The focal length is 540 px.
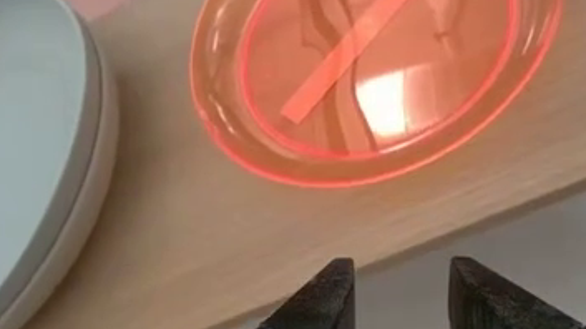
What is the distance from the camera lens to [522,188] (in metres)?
0.173

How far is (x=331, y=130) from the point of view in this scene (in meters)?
0.214

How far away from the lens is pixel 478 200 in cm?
17.8

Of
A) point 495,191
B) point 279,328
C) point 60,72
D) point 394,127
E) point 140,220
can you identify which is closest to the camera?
point 279,328

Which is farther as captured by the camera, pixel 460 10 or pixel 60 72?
pixel 60 72

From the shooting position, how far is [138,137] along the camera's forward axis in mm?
262

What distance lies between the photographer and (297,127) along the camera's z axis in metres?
0.221

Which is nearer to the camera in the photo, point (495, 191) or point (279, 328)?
point (279, 328)

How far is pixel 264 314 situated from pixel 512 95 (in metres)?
0.120

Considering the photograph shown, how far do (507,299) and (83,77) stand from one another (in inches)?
7.74

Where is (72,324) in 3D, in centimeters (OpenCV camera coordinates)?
(-9.2, 6.7, 23.3)

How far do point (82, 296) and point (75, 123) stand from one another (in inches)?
2.94

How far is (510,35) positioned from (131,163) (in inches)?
6.79

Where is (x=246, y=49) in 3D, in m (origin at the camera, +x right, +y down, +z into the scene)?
(-0.020, -0.052, 0.251)

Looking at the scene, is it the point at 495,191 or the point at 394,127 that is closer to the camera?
the point at 495,191

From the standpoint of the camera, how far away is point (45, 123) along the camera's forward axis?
27.8 cm

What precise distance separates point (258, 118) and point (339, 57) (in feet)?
0.141

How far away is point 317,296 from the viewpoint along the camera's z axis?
0.280ft

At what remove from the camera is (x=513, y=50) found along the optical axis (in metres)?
0.187

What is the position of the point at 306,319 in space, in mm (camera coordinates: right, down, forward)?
(2, 22, 77)

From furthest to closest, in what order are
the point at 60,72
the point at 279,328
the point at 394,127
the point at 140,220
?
1. the point at 60,72
2. the point at 140,220
3. the point at 394,127
4. the point at 279,328

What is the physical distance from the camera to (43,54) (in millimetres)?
282

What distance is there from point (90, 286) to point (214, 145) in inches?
3.15
